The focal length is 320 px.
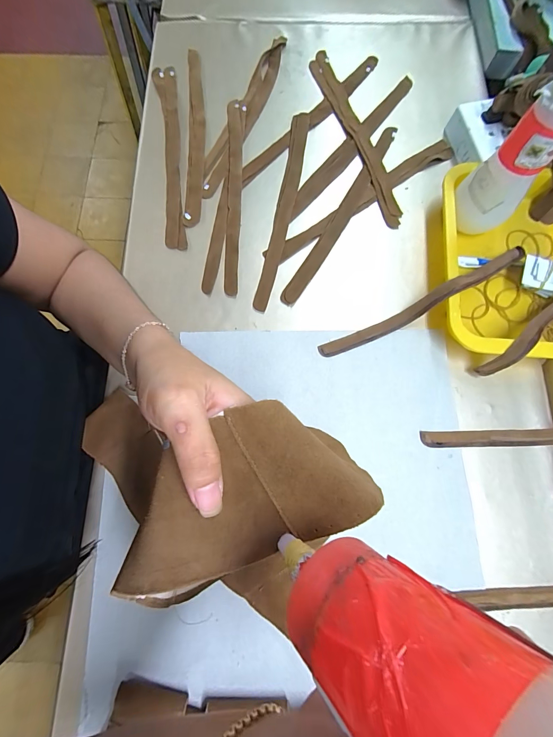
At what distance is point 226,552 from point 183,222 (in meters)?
0.404

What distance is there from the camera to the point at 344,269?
16.42 inches

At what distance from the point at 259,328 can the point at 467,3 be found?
2.243 feet

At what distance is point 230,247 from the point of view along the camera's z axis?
417mm

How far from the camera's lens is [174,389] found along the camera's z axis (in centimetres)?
15.6

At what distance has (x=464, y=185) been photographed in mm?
406

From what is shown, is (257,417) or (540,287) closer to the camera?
(257,417)

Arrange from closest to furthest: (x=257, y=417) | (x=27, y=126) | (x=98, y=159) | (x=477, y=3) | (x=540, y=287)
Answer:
(x=257, y=417)
(x=540, y=287)
(x=477, y=3)
(x=98, y=159)
(x=27, y=126)

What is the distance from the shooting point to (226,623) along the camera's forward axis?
321mm

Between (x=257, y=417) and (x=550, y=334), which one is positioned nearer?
(x=257, y=417)

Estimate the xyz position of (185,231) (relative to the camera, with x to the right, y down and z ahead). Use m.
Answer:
(-0.125, -0.186, 0.418)

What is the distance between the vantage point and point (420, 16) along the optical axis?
1.719 ft

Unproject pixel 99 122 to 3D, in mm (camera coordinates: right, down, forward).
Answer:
(-763, -1059, 1290)

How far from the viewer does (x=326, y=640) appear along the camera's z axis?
98 millimetres

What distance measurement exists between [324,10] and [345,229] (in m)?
0.426

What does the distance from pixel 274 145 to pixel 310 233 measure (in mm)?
150

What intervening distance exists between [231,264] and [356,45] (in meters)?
0.437

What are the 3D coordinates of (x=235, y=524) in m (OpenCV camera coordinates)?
(-0.021, 0.078, 0.160)

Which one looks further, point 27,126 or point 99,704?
point 27,126

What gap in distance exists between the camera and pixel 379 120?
1.538 ft

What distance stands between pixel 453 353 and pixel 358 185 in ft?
0.865

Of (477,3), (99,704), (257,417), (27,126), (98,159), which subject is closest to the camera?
(257,417)

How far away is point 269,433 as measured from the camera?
161mm
